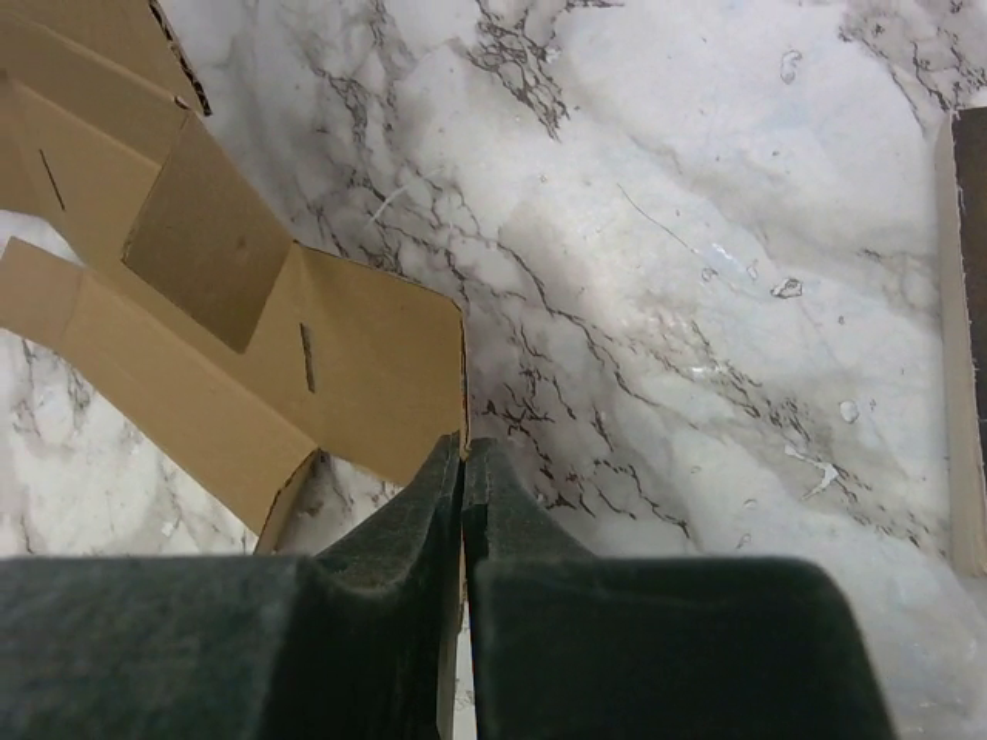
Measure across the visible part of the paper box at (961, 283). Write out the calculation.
Real size ≈ 12.6 cm
Edges: (961, 111), (961, 572)
Size in the image = 572 - 111 = 461 px
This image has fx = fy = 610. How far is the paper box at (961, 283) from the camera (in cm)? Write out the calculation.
Distance from the camera = focal length · real size / size in the image = 610 · 12.6 / 461 = 16.7 cm
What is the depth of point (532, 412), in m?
0.213
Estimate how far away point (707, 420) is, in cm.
19.1
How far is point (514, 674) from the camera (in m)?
0.030
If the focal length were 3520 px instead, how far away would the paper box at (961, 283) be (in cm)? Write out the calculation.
Distance from the camera = focal length · real size / size in the image = 3520 · 12.6 / 461 = 96.2 cm
